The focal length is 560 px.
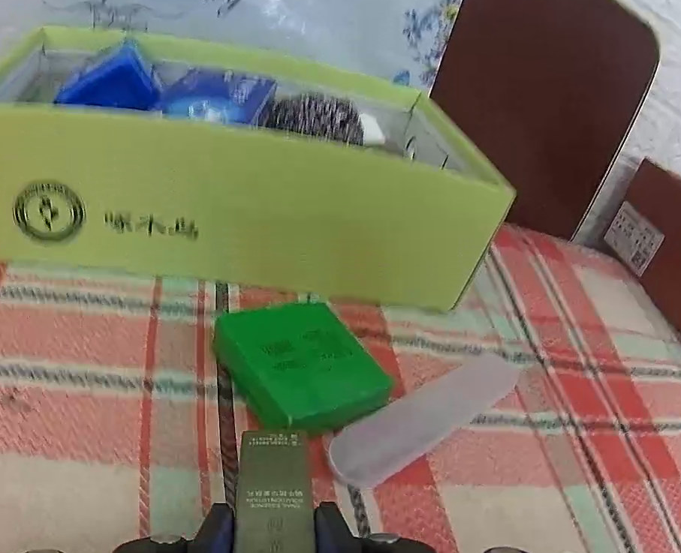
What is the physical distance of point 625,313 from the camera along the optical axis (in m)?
0.43

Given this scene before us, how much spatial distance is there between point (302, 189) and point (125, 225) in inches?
3.33

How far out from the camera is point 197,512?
0.18 m

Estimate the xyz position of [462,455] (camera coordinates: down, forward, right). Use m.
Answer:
(0.081, 0.248, 0.059)

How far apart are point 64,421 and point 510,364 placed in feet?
0.80

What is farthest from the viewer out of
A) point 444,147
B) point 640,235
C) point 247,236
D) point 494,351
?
point 640,235

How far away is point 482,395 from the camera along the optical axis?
0.915 ft

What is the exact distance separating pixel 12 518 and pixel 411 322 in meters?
0.23

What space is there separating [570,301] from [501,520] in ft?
0.75

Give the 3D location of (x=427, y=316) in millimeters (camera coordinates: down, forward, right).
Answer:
(22, 324, 51)

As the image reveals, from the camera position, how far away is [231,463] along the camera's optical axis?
0.651 ft

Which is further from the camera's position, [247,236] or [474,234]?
[474,234]

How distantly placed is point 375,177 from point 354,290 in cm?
7.1

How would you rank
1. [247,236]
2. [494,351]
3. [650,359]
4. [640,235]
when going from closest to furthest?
[247,236]
[494,351]
[650,359]
[640,235]

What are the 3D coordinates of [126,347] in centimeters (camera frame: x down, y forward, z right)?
(2.9, 22.8, -9.3)

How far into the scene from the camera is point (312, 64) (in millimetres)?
372

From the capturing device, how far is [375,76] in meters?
0.40

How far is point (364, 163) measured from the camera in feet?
0.83

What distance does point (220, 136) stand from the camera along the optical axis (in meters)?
0.23

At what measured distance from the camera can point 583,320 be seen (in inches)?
15.48

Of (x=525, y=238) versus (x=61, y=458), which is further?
(x=525, y=238)

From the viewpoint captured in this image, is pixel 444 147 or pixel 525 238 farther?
pixel 525 238

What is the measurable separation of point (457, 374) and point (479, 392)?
0.62 inches
